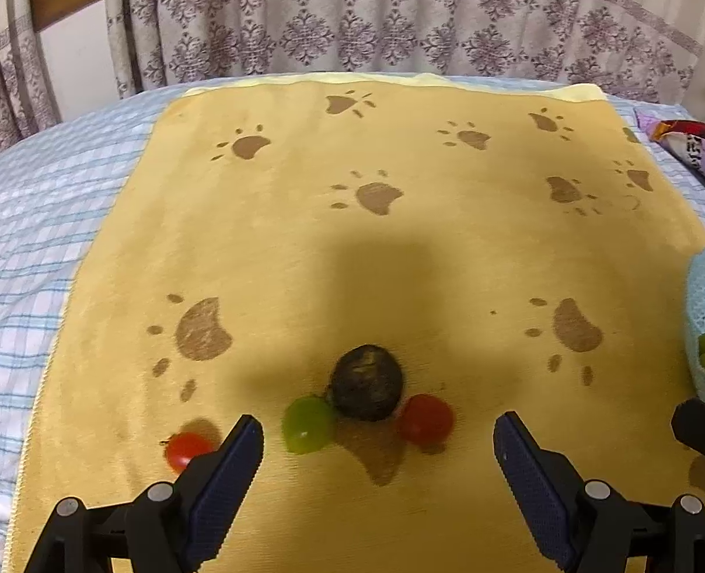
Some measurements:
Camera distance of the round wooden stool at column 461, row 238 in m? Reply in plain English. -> I can't spot any round wooden stool.
What distance is point column 526, row 219 from the camera at in m? Reply in plain English. -> In this image, the depth of point column 526, row 219 is roughly 0.283 m.
Give the pixel coordinates of a red tomato. -> column 423, row 418
Give a pixel on a dark round fruit, and its distance along the optical axis in m. -> column 367, row 383, 0.178 m
Please determine how far apart point column 470, row 427 and the yellow paw-print blanket at column 382, row 240 are. I need it in m. Reply in plain English. -> Measured point to point, point column 470, row 427 and the yellow paw-print blanket at column 382, row 240 are 0.146 m apart.
Estimate the true distance between point column 658, row 324 and point column 426, row 297. I need it in m. Reply in plain English. -> The distance separating point column 658, row 324 and point column 426, row 297 is roughly 0.200 m.
